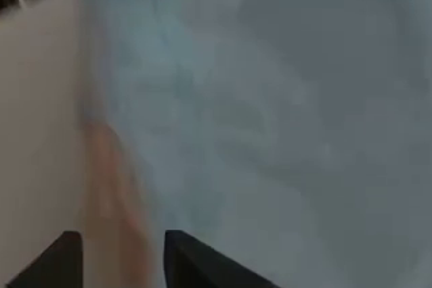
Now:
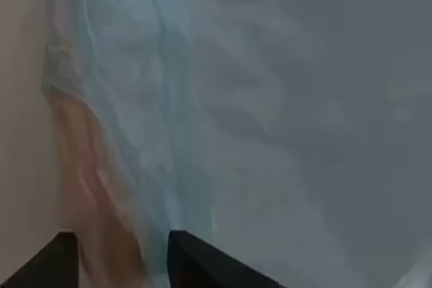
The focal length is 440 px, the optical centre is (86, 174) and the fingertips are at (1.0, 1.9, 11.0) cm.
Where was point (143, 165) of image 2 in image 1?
[158, 184]
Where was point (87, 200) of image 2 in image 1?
[109, 215]
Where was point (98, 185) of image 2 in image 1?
[118, 202]
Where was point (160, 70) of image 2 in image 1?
[176, 107]
